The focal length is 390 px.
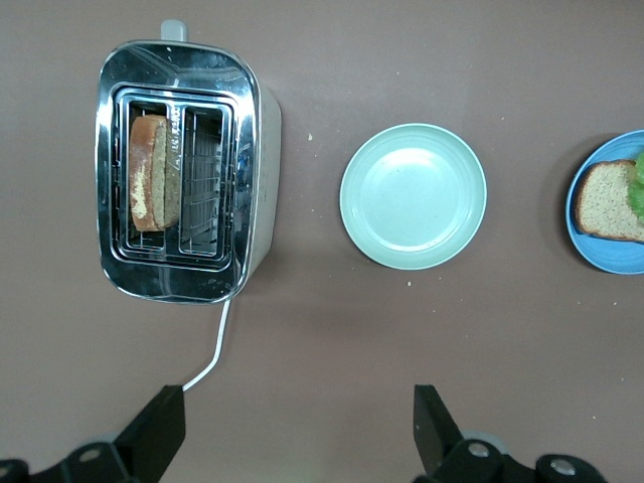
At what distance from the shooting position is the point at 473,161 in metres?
0.520

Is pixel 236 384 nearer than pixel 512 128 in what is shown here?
No

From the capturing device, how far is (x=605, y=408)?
0.618 metres

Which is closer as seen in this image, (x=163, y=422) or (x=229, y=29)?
(x=163, y=422)

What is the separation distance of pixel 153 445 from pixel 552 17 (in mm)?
633

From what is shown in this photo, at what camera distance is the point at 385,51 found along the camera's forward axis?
515 mm

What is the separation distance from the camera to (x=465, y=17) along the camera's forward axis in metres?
0.506

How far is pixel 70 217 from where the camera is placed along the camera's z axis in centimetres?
56.0

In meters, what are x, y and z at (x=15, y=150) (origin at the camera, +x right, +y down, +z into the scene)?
(-0.434, -0.133, 0.541)

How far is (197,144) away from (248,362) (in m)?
0.351

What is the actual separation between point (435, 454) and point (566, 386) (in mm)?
622

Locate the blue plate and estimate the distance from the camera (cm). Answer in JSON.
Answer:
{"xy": [610, 255], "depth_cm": 55.5}

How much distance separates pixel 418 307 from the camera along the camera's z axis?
1.922 feet

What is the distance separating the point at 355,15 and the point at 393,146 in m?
0.176

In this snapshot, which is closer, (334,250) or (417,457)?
(334,250)

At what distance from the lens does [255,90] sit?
356 mm

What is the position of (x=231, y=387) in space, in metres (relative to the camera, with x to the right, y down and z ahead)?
(-0.148, 0.225, 0.616)

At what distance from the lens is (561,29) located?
50.8 centimetres
